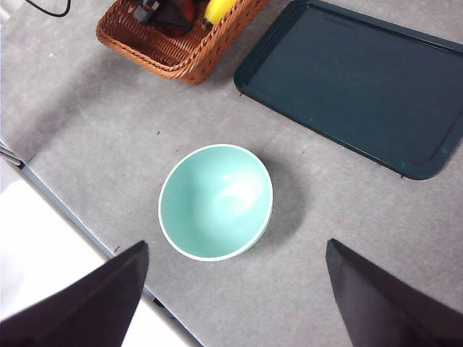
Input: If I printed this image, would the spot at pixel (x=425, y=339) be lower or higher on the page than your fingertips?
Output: Lower.
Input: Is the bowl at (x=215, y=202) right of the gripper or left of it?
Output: Left.
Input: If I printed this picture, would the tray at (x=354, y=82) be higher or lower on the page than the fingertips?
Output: Higher.
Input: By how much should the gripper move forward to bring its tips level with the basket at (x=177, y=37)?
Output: 42.1 cm.
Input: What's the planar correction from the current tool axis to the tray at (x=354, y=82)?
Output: Right 13.7 cm, up 3.2 cm.
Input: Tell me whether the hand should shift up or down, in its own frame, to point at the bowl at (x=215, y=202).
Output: Down.
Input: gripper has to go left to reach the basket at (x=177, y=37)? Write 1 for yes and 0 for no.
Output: 1
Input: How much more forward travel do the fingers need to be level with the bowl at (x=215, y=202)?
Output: 23.6 cm.
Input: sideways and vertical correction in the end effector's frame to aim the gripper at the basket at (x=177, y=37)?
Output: Left 8.8 cm, up 8.4 cm.
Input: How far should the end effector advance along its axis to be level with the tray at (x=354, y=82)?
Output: 28.9 cm.
